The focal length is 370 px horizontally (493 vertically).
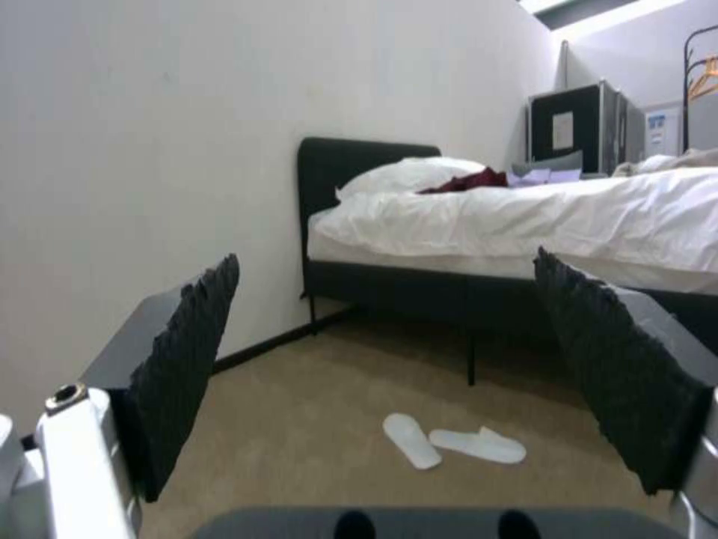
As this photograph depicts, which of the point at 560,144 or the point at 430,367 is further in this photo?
the point at 560,144

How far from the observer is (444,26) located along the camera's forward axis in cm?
281.0

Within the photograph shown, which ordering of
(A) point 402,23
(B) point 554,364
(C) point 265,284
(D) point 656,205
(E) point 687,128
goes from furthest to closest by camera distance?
(E) point 687,128 > (A) point 402,23 > (C) point 265,284 > (B) point 554,364 > (D) point 656,205

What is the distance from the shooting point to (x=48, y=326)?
3.948ft

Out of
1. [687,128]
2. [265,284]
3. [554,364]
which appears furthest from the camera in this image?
[687,128]

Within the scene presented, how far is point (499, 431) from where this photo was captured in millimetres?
1081

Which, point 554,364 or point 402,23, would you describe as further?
point 402,23

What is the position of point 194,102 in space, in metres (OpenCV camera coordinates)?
(-0.682, -0.524, 1.509)

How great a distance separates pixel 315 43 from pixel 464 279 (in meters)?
1.277

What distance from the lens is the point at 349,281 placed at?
1726 millimetres

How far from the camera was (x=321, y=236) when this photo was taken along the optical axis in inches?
71.81

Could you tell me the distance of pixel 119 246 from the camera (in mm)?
1339

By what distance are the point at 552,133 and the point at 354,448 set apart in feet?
12.528

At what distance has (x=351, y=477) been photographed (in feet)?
3.172

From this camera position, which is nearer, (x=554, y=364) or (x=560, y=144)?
(x=554, y=364)

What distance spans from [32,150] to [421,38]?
2.276 metres

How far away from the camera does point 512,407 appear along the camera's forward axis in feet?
3.897

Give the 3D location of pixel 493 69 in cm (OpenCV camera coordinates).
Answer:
(125.7, -141.8, 343.0)

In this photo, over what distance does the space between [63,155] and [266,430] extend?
963 millimetres

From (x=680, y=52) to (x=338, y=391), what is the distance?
15.813ft

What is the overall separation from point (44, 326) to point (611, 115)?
475.3 centimetres

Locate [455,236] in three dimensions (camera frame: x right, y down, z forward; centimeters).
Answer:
(34.2, -9.1, 130.2)

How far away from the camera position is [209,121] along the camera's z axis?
155.9 cm
